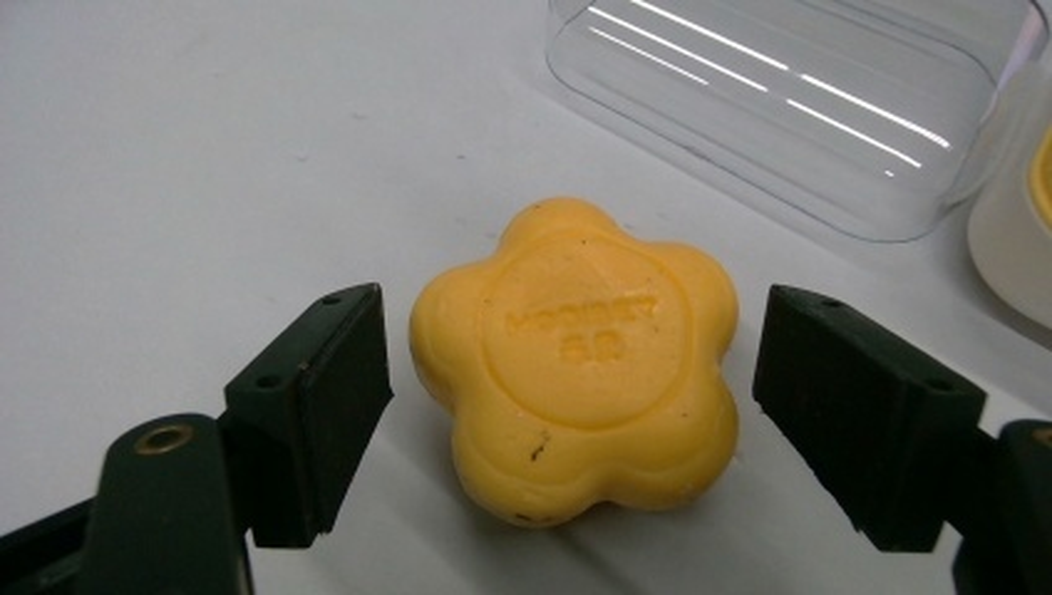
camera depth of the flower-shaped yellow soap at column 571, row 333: 9.4 centimeters
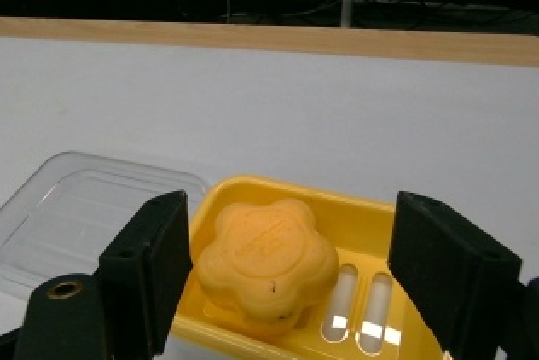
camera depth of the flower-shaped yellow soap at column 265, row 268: 15.7 centimeters
